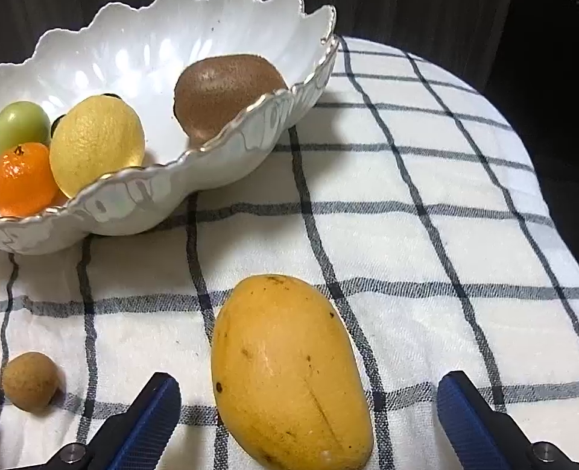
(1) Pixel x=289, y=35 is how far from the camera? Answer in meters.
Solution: Pixel x=289, y=35 sits about 0.241 meters away.
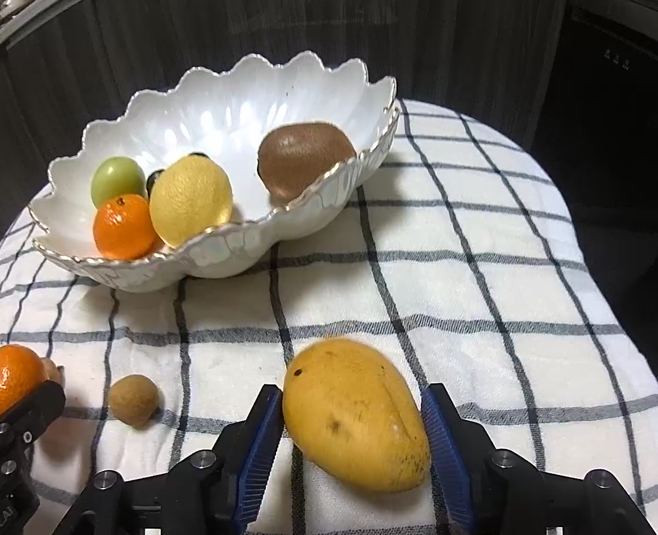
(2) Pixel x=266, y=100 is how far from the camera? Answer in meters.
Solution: Pixel x=266, y=100 sits about 0.325 meters away.
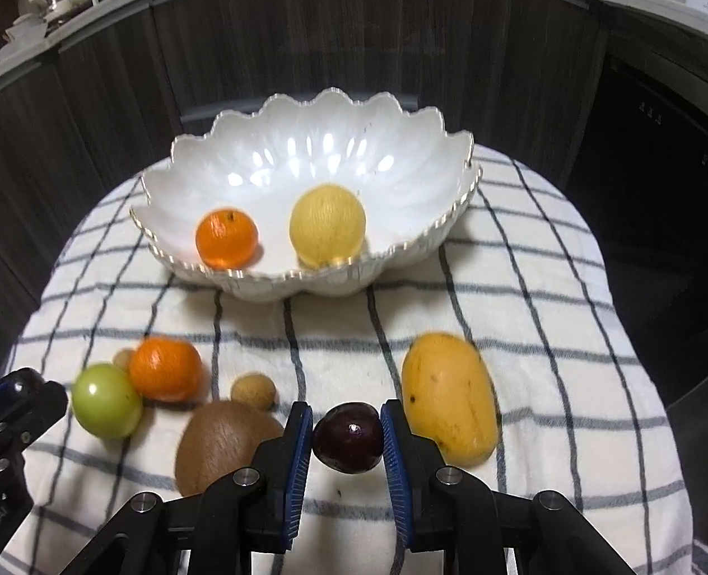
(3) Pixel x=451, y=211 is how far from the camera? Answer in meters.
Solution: Pixel x=451, y=211 sits about 0.193 meters away.
